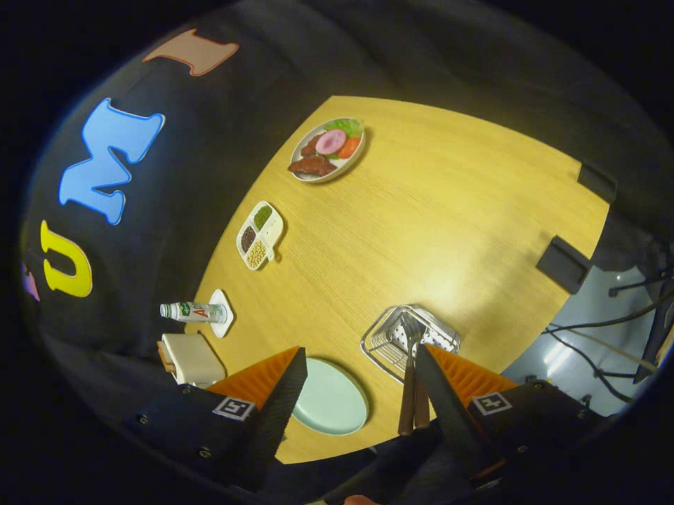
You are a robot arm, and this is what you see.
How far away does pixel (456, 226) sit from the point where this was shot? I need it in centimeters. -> 31.1cm
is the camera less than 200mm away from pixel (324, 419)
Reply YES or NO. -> NO
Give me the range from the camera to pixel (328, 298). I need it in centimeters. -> 40.5cm
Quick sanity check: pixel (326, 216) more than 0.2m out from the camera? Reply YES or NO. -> YES
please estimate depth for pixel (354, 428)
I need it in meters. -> 0.279m
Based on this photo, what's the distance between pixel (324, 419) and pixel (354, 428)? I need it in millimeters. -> 71mm
